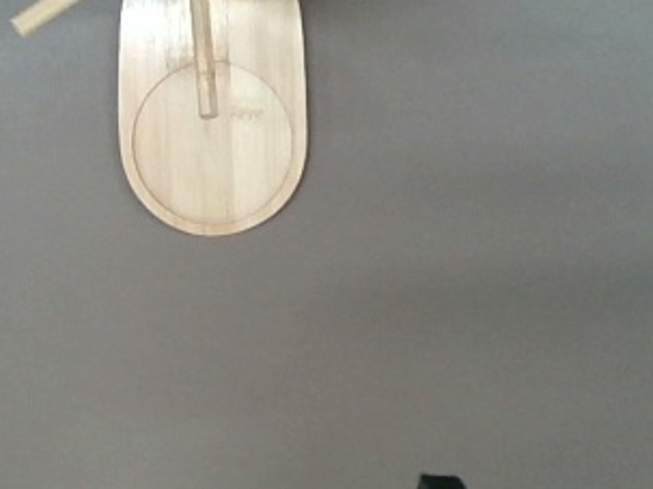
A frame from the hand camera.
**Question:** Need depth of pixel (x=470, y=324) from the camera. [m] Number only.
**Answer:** 0.657

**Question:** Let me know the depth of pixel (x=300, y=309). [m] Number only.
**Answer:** 0.644

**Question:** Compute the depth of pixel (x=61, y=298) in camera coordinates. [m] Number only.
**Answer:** 0.627

